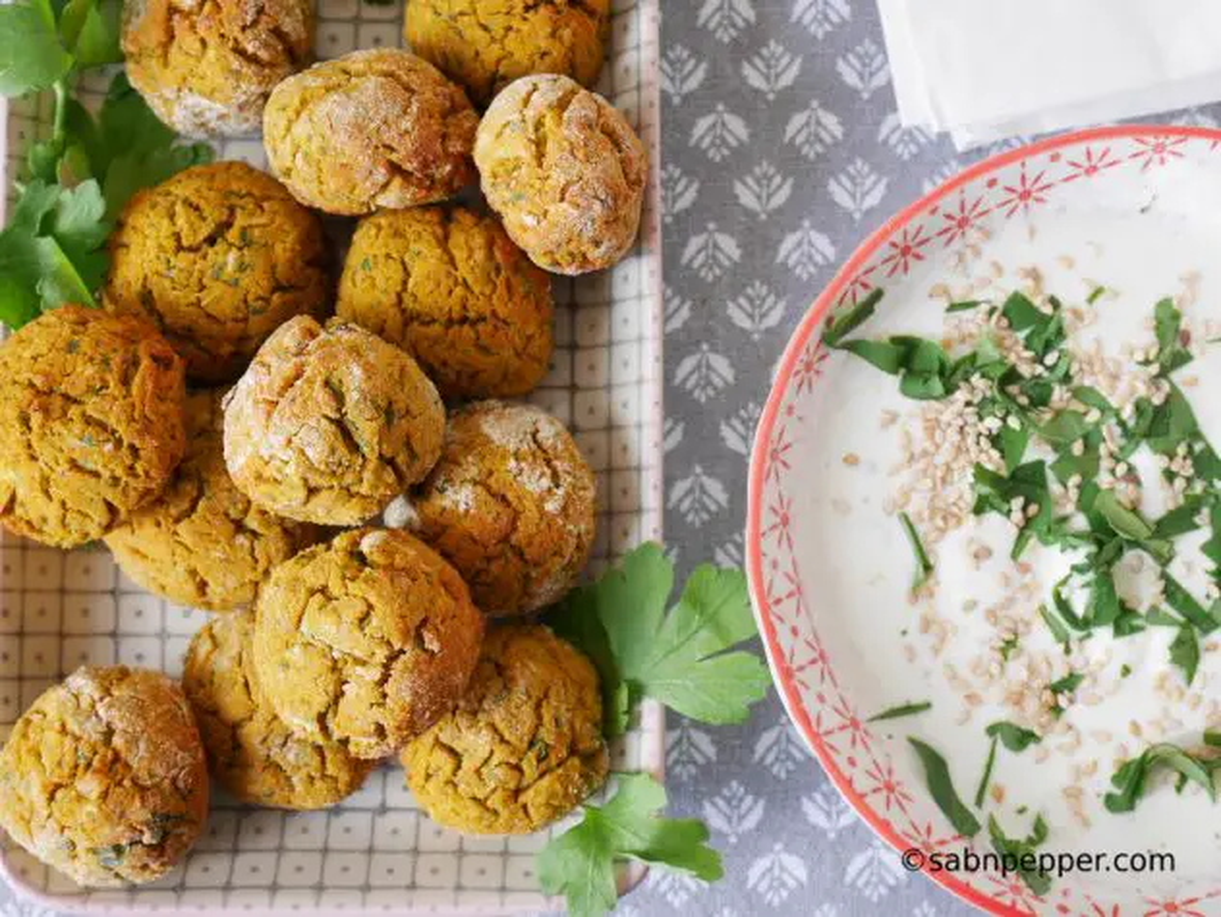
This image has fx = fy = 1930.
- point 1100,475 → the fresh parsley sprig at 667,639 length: 9.4 cm
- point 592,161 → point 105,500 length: 10.7 cm
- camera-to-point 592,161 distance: 35.0 cm
